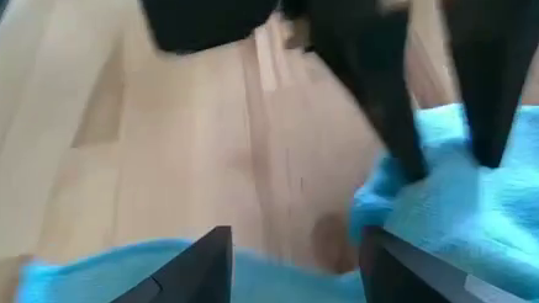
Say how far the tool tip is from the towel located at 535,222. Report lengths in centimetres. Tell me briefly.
approx 11.4 cm
